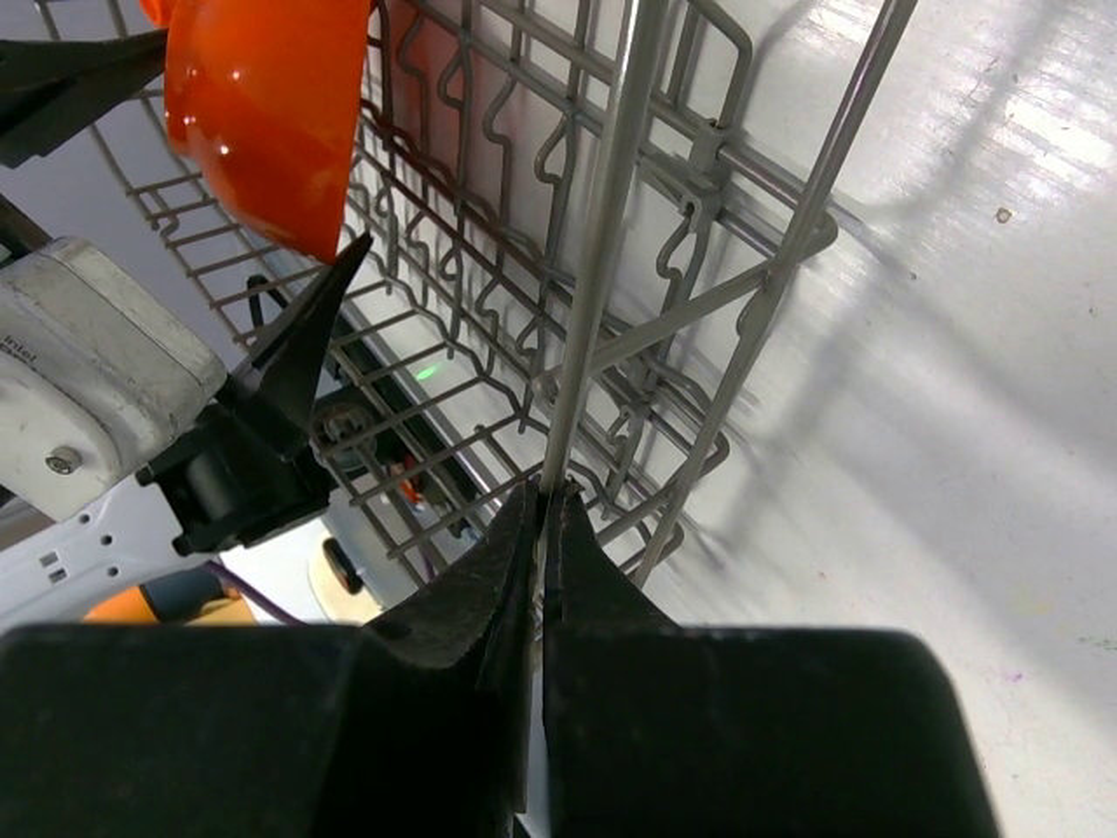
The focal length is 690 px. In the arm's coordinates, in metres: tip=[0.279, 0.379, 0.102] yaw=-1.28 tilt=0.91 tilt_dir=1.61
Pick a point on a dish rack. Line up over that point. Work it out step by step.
Dish rack: at (482, 370)
Where the gripper would land: (799, 357)
Offset right in the picture ~ -0.157 m
Offset up in the picture ~ -0.085 m
Picture right, in the arm's axes = (cos(yaw), sin(yaw)) = (cos(-1.28), sin(-1.28)) = (0.287, -0.958)
Picture up, in the arm's axes = (-sin(yaw), cos(yaw)) = (0.958, 0.287)
Move = offset right * picture right + offset up * picture up = -0.157 * (0.287, -0.958) + (-0.085) * (0.958, 0.287) = (-0.126, 0.126) m
Target = tip + move = (0.279, 0.379) + (-0.126, 0.126) = (0.153, 0.505) m
Length of the move = sqrt((-0.126)**2 + 0.126**2) = 0.178 m
Already lined up (within 0.02 m)? 0.178 >= 0.02, so no
